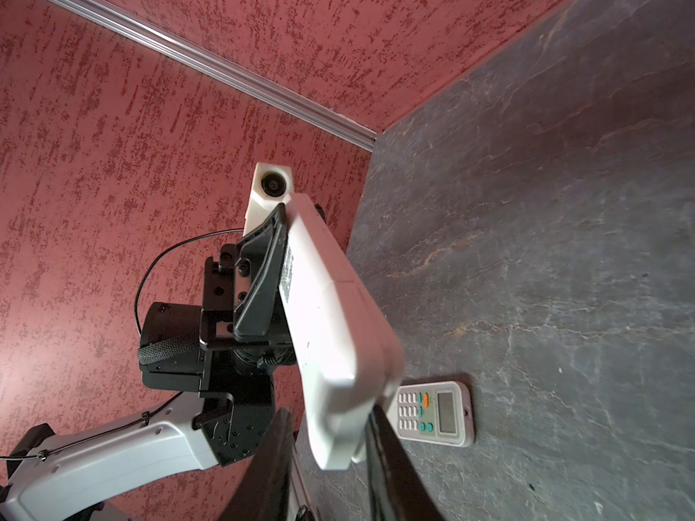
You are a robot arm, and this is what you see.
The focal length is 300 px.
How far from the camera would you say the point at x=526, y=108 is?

0.351 m.

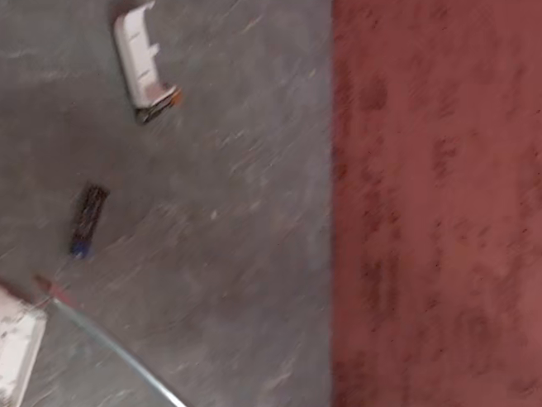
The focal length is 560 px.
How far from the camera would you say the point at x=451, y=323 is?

0.724 m.

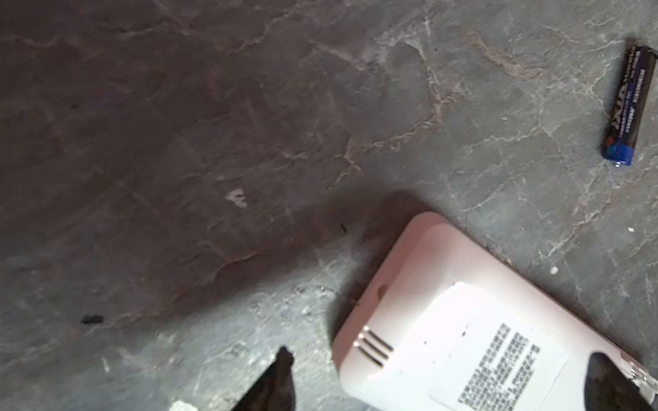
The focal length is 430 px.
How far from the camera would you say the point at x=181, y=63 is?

0.126 m.

